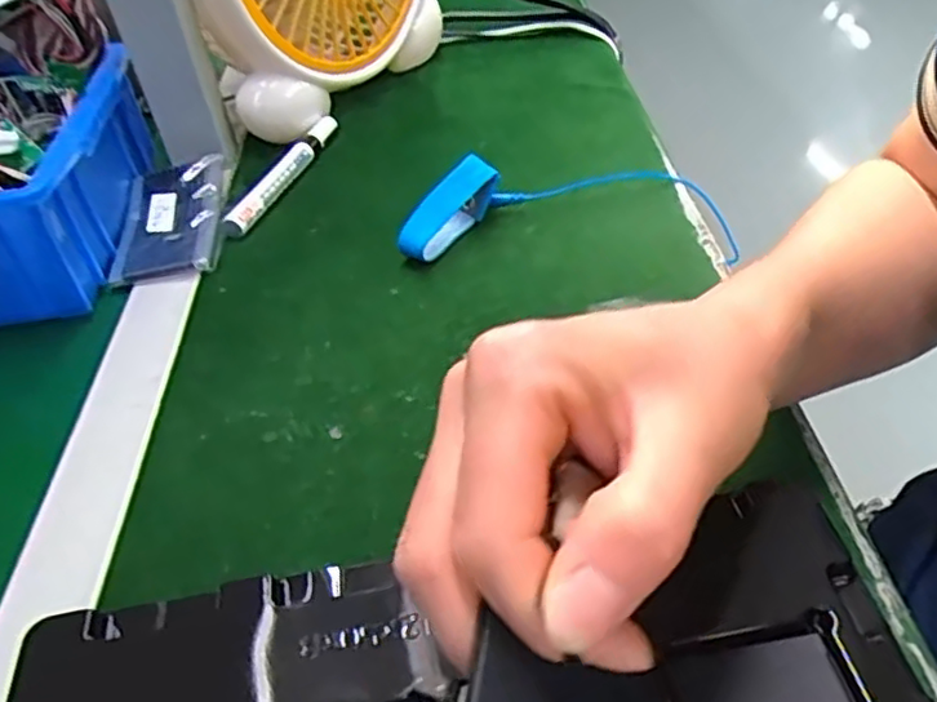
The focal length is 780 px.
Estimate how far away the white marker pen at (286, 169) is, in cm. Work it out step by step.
Edges: (332, 117), (226, 234)
Physical size across the view ≈ 10.8 cm
Apparent size = sqrt((332 - 226)^2 + (234 - 117)^2) = 158 px
Distance from the camera = focal length * physical size / apparent size = 780 * 10.8 / 158 = 53.3 cm
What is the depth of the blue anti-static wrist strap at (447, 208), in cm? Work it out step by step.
Edges: (405, 255), (493, 167)
Physical size across the view ≈ 7.3 cm
Apparent size = sqrt((493 - 405)^2 + (255 - 167)^2) = 124 px
Distance from the camera = focal length * physical size / apparent size = 780 * 7.3 / 124 = 45.9 cm
